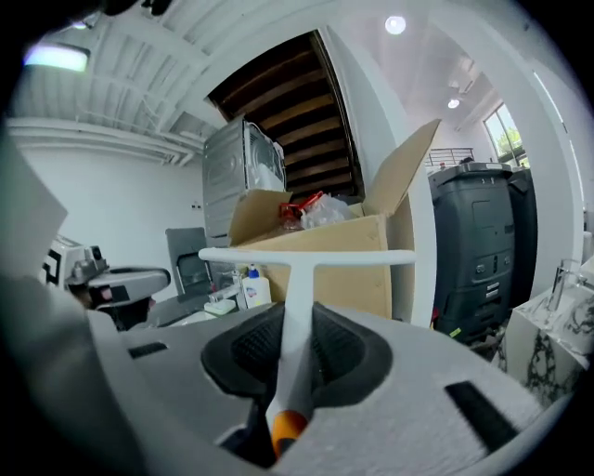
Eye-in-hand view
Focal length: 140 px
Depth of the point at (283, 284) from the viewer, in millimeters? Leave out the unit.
417
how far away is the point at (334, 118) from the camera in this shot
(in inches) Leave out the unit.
52.0
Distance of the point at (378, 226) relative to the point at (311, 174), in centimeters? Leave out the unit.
196.8
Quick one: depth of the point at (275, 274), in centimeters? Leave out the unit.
42.3
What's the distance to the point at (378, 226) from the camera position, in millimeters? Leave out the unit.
279
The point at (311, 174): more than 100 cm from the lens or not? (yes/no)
yes
